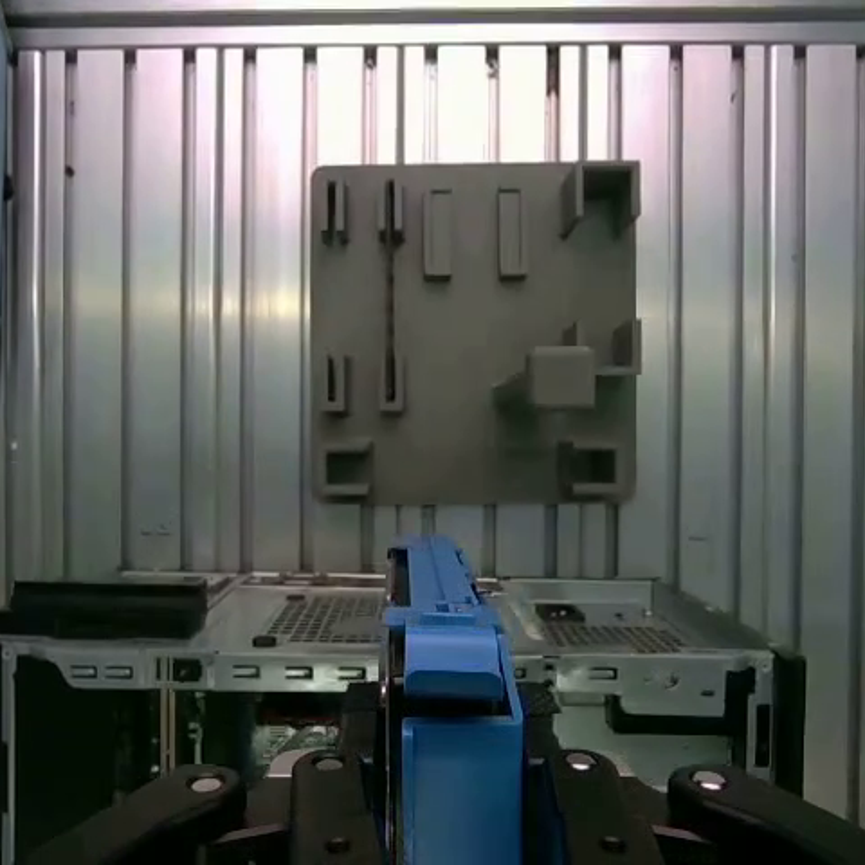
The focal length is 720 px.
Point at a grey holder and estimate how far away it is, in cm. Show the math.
Pixel: (478, 328)
Opposite edges: (474, 166), (477, 503)
Apparent size = sqrt((477 - 474)^2 + (503 - 166)^2) = 337 px
Actual size ≈ 21.6 cm
Depth = focal length * actual size / apparent size = 720 * 21.6 / 337 = 46.1 cm
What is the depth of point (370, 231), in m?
0.460
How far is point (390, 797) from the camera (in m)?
0.128
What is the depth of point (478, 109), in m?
0.467
